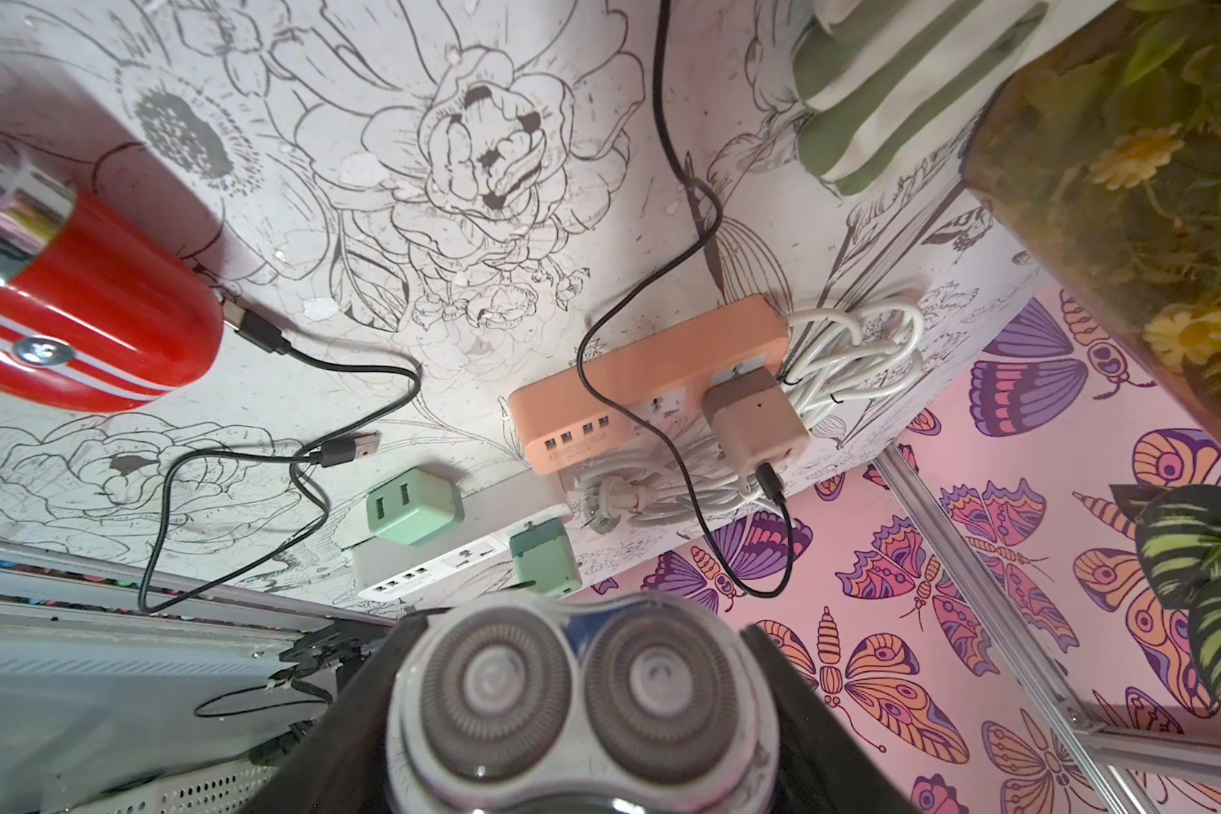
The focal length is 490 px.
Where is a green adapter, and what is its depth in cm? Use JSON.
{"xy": [412, 507], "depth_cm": 28.6}
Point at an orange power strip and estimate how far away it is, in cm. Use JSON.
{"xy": [657, 375], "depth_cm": 26.8}
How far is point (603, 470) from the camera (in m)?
0.40
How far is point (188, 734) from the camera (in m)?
0.58
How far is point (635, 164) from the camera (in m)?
0.18
